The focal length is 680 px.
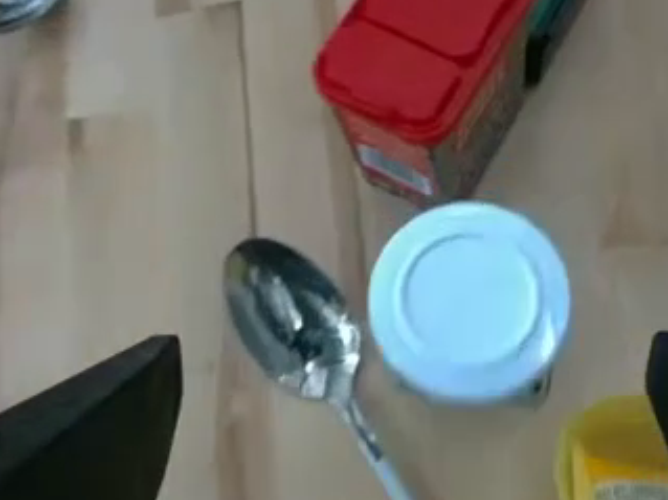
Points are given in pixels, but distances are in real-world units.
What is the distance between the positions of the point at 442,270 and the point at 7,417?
0.10 metres

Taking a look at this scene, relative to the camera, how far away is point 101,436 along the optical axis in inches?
3.19

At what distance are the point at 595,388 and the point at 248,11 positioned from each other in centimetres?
21.9

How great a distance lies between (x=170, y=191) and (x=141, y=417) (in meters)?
0.21

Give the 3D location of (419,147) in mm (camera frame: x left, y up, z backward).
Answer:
(-25, 30, -196)

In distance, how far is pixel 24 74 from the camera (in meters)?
0.33

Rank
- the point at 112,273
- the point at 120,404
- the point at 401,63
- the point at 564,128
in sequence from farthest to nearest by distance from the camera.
1. the point at 112,273
2. the point at 564,128
3. the point at 401,63
4. the point at 120,404

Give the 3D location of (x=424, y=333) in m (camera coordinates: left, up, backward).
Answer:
(-0.020, -0.018, -0.150)

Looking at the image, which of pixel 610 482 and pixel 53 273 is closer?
pixel 610 482

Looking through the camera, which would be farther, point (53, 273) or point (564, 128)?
point (53, 273)

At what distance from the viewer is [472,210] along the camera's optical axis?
0.15m

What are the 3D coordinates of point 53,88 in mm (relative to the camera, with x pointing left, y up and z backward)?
(132, 76, -323)

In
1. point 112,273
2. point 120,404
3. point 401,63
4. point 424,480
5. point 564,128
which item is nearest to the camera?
point 120,404

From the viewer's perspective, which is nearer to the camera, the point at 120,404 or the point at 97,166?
the point at 120,404

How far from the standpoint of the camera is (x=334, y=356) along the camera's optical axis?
0.823ft

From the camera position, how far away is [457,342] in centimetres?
14.7

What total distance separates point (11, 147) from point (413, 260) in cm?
24.2

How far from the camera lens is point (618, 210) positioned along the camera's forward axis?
0.25 meters

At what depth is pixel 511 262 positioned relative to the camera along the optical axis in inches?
5.80

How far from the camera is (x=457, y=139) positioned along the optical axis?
0.680 ft

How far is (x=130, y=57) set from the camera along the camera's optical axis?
31.8 centimetres

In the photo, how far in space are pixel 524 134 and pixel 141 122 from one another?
0.17 m

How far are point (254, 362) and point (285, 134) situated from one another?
96 mm
